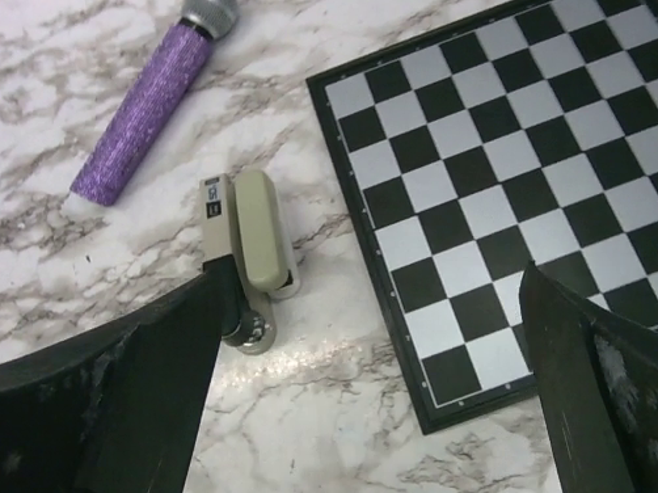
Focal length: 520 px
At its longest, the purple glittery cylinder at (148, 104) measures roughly one hundred eighty millimetres.
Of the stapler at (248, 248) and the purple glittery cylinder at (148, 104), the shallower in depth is the stapler.
